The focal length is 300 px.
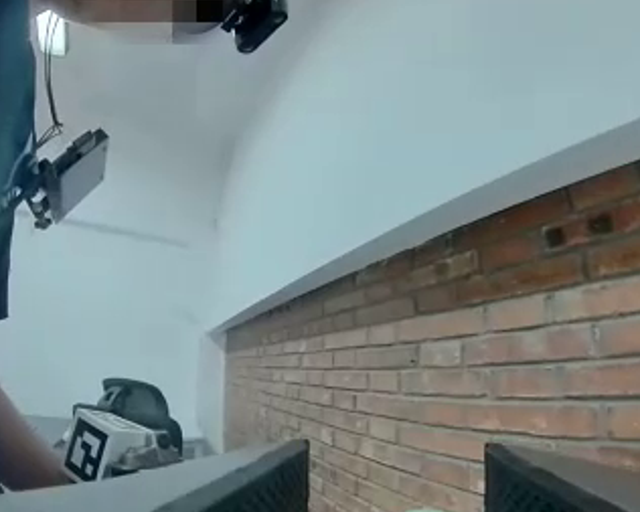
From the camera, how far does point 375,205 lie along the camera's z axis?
0.619 m

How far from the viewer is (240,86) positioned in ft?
7.514

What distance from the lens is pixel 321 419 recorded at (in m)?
0.904

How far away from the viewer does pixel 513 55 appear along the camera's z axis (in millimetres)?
383

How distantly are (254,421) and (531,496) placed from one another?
168.9cm

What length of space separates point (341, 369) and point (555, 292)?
637 millimetres

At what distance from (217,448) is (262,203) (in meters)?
1.801

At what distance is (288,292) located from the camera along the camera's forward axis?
3.432ft

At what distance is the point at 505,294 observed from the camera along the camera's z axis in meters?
0.456

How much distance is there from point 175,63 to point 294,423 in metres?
2.461

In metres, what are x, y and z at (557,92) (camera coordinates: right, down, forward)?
(0.294, -0.231, 0.305)

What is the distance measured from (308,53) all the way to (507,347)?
5.207ft

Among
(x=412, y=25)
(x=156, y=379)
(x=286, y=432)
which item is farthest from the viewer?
(x=156, y=379)

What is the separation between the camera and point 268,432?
4.205ft

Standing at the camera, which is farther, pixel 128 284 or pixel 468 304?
pixel 128 284

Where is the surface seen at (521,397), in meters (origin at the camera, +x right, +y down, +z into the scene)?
(0.314, 0.224, 0.381)

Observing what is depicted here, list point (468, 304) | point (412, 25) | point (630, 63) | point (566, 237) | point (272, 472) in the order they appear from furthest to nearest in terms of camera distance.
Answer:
point (412, 25), point (468, 304), point (566, 237), point (630, 63), point (272, 472)

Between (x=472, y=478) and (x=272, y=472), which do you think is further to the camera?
(x=472, y=478)

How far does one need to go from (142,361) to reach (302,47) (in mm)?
2257

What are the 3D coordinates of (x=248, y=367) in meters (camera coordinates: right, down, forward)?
(-0.426, 0.619, 1.699)

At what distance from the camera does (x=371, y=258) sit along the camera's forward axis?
0.715 metres

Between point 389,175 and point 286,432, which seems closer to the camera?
point 389,175

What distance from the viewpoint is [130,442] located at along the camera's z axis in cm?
25.4
